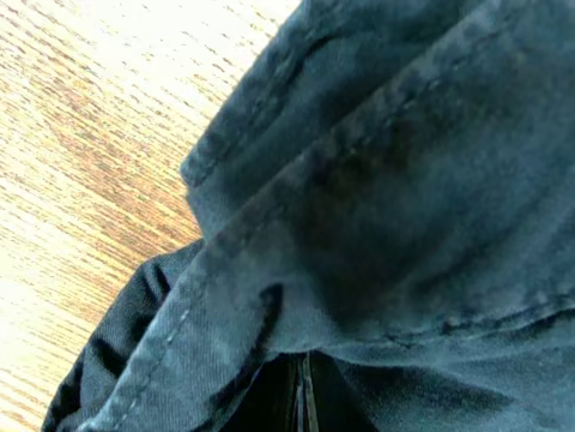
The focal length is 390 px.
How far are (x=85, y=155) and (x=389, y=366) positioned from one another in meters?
0.089

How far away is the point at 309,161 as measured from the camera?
3.20 inches

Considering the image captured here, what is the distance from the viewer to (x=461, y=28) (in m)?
0.071

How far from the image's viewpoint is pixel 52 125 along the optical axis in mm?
84

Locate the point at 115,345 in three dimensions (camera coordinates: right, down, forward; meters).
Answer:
(-0.044, 0.033, 0.100)

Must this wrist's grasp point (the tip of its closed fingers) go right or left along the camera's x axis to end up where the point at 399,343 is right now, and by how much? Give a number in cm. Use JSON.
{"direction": "right", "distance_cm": 2.4}

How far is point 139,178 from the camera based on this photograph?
87 millimetres

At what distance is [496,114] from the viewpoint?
7.7cm

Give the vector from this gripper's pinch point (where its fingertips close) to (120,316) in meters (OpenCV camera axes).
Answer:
(-0.045, -0.009, 0.003)

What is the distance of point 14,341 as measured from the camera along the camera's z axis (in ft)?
0.357

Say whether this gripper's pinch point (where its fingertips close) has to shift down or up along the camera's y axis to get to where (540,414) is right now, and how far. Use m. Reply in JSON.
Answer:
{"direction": "down", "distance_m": 0.022}

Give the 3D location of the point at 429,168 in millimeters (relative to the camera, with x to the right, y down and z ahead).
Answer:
(30, -10, 81)

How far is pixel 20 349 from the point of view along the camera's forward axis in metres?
0.110

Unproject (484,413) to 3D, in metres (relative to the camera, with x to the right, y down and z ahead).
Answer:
(0.055, 0.055, 0.105)

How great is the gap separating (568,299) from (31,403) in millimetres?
151

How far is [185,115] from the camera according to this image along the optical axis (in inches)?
3.16

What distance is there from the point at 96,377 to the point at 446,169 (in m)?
0.101

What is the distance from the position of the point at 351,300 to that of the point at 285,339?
0.018 metres

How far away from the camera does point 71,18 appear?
75 mm

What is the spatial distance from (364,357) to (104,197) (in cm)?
7.3

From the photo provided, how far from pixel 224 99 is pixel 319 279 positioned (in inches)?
1.74

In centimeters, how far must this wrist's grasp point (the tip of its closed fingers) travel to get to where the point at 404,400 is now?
3.4
